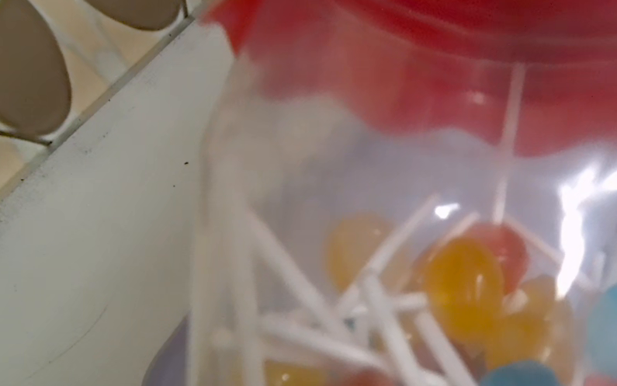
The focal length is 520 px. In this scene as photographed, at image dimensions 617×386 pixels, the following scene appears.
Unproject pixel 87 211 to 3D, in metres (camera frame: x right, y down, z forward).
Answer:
(-0.157, 0.019, 0.448)

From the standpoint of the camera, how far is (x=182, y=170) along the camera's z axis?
1.444 ft

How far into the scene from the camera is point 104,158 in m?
0.474

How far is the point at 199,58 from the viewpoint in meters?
0.502

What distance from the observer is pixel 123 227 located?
1.404 feet

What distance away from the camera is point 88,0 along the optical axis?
51.0cm

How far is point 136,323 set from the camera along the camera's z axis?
14.95 inches

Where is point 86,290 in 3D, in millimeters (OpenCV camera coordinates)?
(-148, 68, 409)

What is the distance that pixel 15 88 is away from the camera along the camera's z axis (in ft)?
1.640

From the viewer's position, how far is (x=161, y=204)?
42.8 cm

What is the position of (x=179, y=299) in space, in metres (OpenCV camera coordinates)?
(-0.082, 0.070, 0.378)

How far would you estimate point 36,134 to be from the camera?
0.520m
